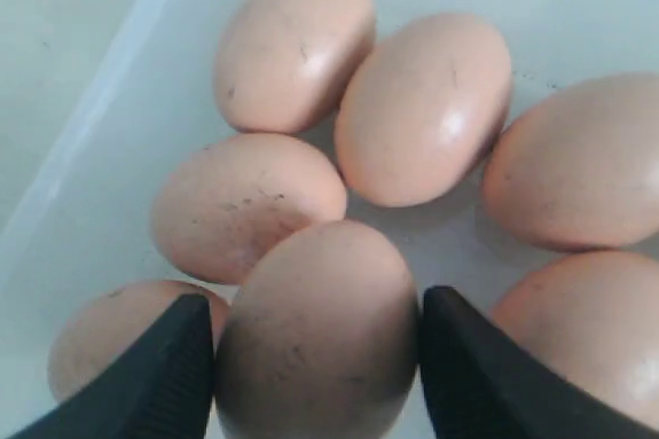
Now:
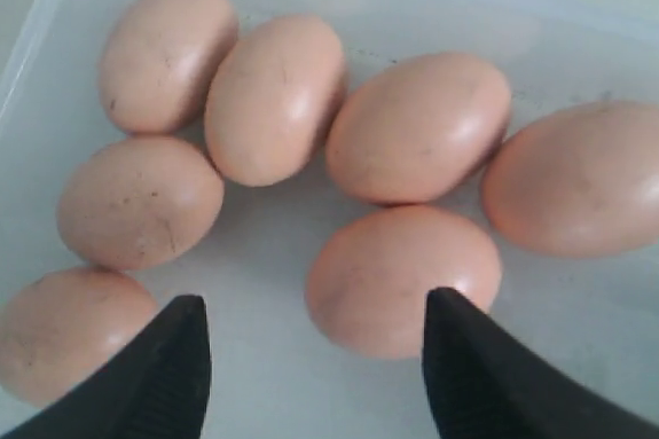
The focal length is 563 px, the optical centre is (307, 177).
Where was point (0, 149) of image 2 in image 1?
[79, 137]
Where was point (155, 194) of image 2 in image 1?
[275, 201]
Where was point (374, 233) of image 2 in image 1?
[555, 282]
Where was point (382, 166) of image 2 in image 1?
[572, 200]
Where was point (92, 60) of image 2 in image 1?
[194, 51]
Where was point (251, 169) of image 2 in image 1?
[390, 184]
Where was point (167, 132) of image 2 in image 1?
[290, 132]
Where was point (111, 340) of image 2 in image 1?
hidden
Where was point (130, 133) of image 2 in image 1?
[244, 130]
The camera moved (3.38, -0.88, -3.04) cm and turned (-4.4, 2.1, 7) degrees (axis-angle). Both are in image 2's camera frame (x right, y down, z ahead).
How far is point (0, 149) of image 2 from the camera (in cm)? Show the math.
In image 1: (79, 137)
Lens distortion: small
Corrected for the turn = (79, 137) rotated by (4.4, -2.1, -7) degrees = (47, 122)
Parallax in x = 47 - 0 = 47 px
Pixels from centre = 47 - 307 = -260 px
Depth = (focal length · move right - pixels from centre · move ahead) / parallax = (563 · 3.38 - (-260) · (-3.04)) / 47 = (1902.94 - 790.4) / 47 = 1112.54 / 47 = 23.7 cm
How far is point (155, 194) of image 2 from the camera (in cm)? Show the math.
In image 1: (275, 201)
Lens distortion: small
Corrected for the turn = (275, 201) rotated by (4.4, -2.1, -7) degrees = (255, 163)
Parallax in x = 255 - 155 = 100 px
Pixels from centre = 255 - 307 = -52 px
Depth = (focal length · move right - pixels from centre · move ahead) / parallax = (563 · 3.38 - (-52) · (-3.04)) / 100 = (1902.94 - 158.08) / 100 = 1744.86 / 100 = 17.4 cm
